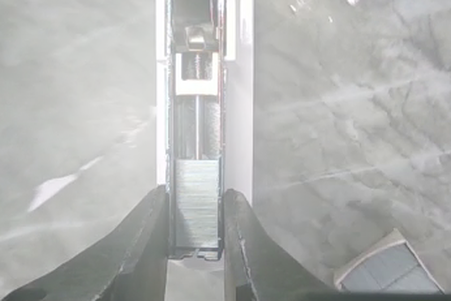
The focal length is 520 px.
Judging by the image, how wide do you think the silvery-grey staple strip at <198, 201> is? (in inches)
0.5 in.
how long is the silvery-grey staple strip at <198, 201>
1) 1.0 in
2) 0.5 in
1
